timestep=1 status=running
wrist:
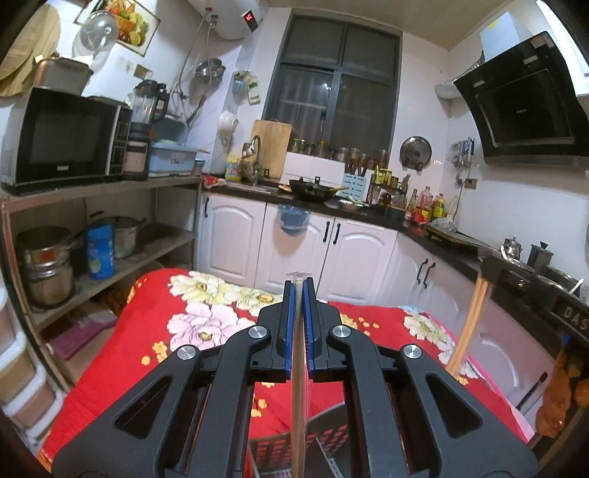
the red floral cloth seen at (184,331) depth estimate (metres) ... 0.35
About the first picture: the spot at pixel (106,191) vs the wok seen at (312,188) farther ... wok seen at (312,188)
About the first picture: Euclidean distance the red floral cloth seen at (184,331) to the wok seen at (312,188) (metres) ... 1.09
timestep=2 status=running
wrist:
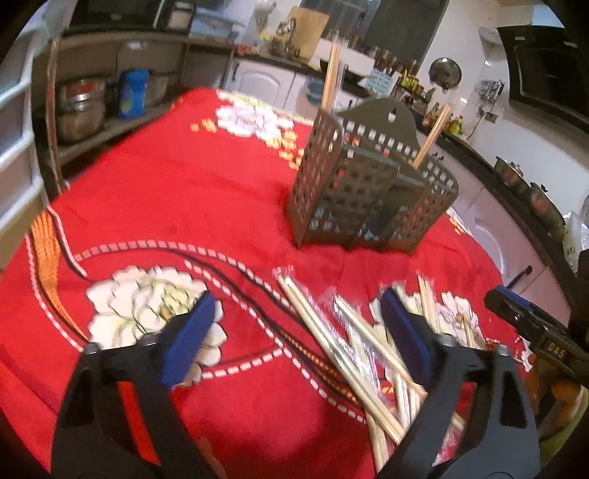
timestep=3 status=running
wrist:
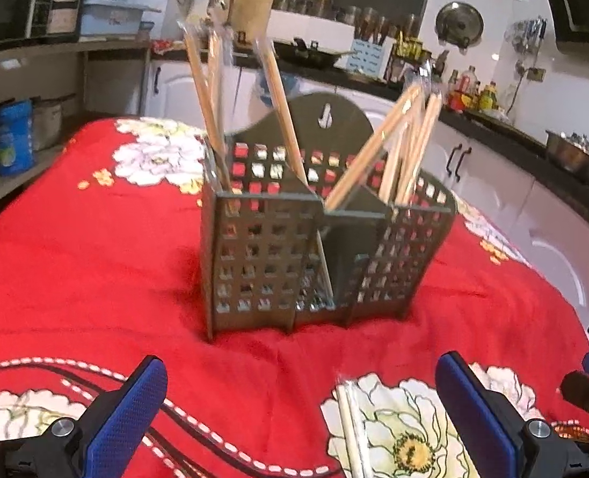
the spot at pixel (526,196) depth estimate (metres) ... 0.64
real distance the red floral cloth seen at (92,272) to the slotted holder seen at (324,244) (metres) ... 0.19
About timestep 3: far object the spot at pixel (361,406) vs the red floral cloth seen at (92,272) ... red floral cloth seen at (92,272)
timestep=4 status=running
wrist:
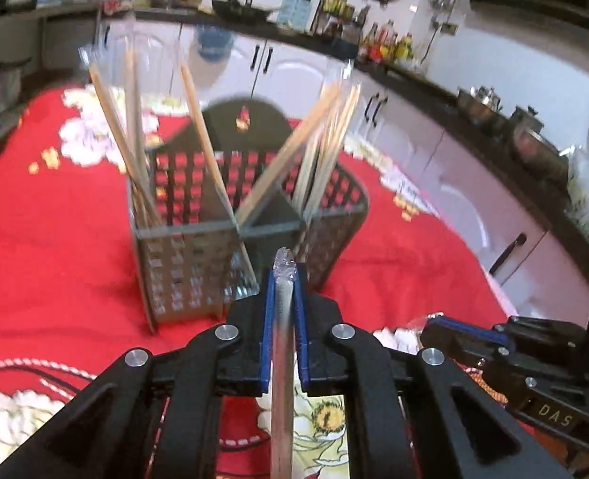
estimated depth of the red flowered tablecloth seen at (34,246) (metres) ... 0.20
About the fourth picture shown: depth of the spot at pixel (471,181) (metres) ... 0.57
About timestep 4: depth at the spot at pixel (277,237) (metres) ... 0.20
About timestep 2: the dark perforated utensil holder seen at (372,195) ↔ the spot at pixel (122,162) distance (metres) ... 0.29
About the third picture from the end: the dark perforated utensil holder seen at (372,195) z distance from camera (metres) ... 0.20
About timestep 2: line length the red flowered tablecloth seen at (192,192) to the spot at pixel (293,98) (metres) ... 1.29
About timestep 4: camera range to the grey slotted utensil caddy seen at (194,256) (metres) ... 0.17
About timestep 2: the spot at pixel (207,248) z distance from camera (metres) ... 0.18
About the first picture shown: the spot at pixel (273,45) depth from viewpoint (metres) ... 1.53
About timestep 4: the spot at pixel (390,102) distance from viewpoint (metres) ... 0.90
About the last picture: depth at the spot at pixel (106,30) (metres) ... 0.87
